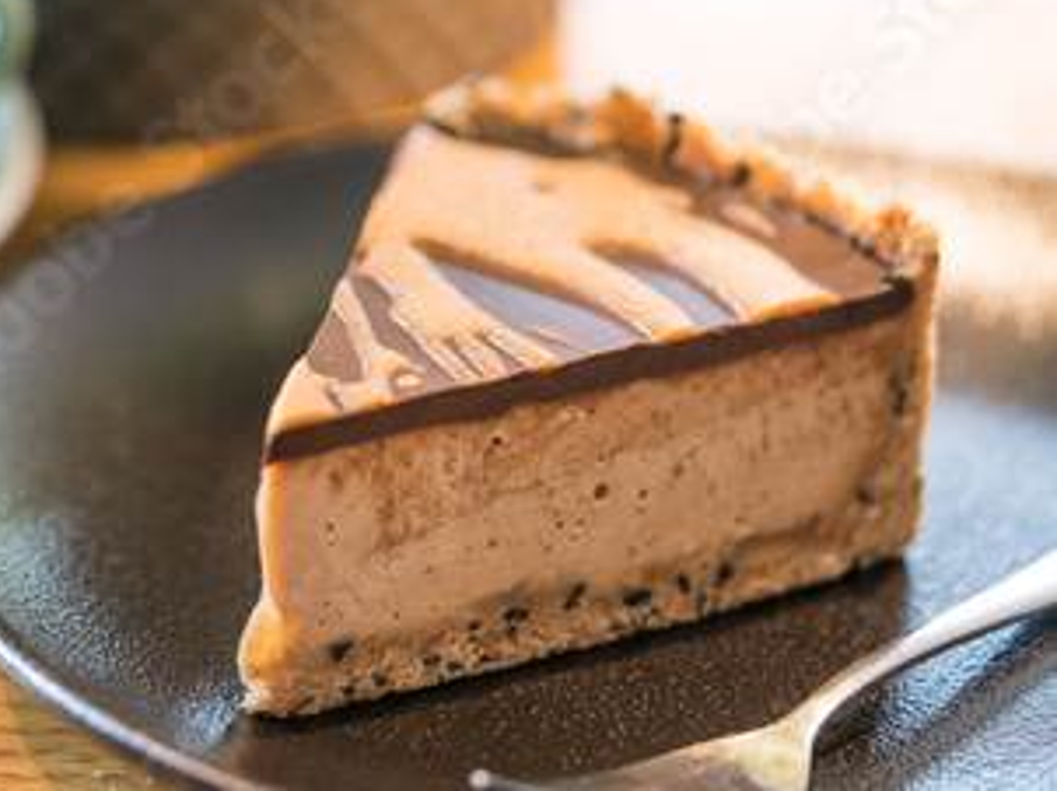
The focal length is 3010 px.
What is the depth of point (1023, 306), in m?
0.455
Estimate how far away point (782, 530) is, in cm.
41.7
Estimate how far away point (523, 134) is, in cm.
45.6
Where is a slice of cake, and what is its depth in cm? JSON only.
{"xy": [582, 400], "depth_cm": 40.0}
